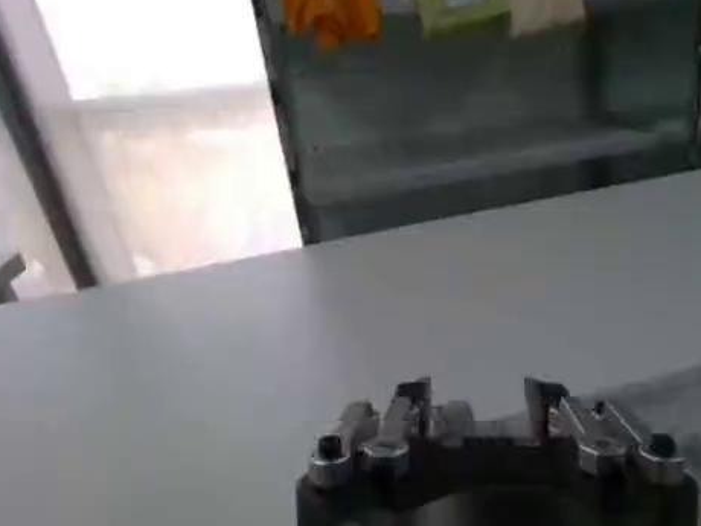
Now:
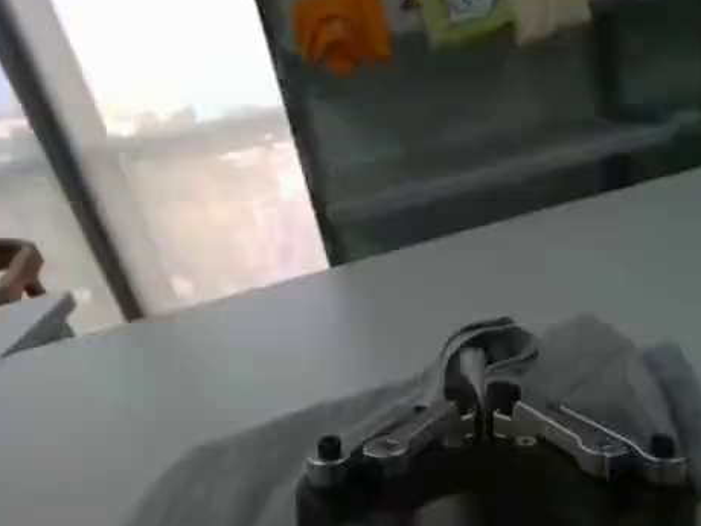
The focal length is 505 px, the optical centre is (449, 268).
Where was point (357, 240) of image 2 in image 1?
[331, 225]
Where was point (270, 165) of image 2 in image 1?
[242, 146]
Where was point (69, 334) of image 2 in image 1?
[12, 298]
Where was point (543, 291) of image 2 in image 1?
[532, 283]
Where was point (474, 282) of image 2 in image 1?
[460, 270]
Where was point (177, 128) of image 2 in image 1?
[148, 95]
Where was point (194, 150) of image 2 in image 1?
[165, 119]
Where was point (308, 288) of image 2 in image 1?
[282, 266]
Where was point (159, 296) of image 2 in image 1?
[117, 270]
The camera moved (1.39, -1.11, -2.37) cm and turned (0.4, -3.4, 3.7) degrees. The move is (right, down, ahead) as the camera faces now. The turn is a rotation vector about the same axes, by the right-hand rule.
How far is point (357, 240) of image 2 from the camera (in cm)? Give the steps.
Same point in image 1: (331, 225)
Lens distortion: small
With the camera's turn undone = (331, 225) rotated by (-0.4, 3.4, -3.7) degrees = (360, 236)
Parallax in y = 236 − 240 = -4 px, too small to triangulate
Estimated depth ≈ 151.8 cm
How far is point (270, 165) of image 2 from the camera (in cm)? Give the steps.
Same point in image 1: (242, 146)
Lens distortion: small
With the camera's turn undone = (242, 146) rotated by (-0.4, 3.4, -3.7) degrees = (269, 165)
Parallax in x = 269 − 270 = -1 px, too small to triangulate
Estimated depth ≈ 161.0 cm
